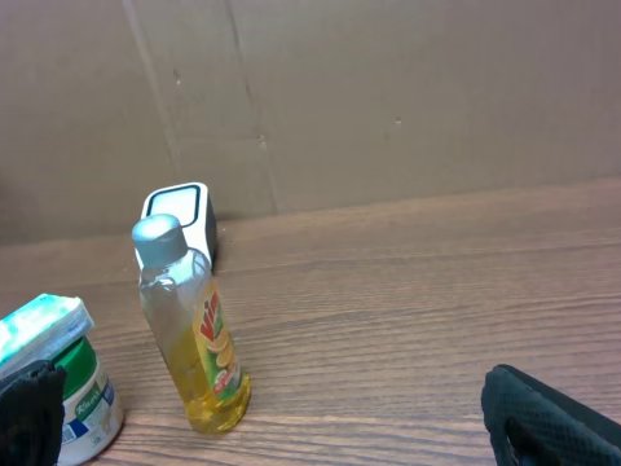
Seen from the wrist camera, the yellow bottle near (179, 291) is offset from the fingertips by 68 millimeters left.
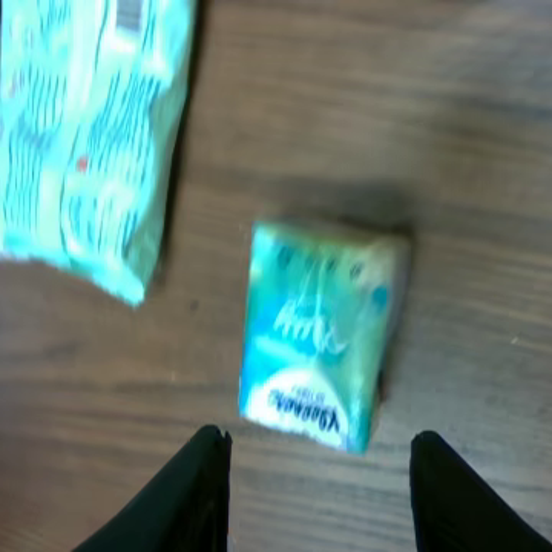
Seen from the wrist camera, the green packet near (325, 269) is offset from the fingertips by 2 millimeters left.
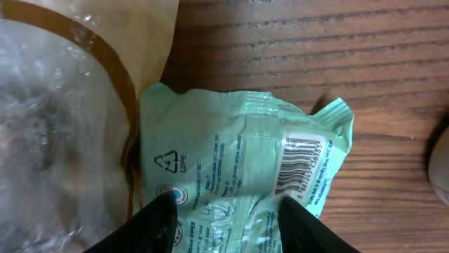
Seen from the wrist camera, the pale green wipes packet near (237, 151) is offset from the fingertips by 5 millimeters right.
